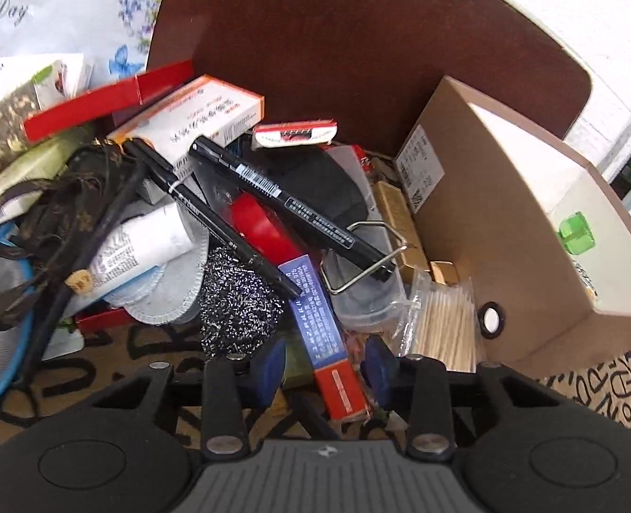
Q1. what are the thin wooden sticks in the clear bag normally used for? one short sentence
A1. They look like toothpicks, which are normally used for cleaning between teeth or picking up small bits of food.

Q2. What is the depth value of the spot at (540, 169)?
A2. about 15.5in

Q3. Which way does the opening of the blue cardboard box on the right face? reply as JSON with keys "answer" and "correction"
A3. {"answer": "up and to the right", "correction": "the cardboard box is brown outside with a white interior, not blue"}

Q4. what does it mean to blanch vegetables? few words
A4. Boil briefly, then chill in ice water

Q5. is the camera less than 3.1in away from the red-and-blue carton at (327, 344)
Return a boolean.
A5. false

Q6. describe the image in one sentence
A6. A gripper with two blue-tipped fingers faces a cluttered pile of black pens, small boxes, a white tube and other odds and ends, with an open cardboard box on the right.

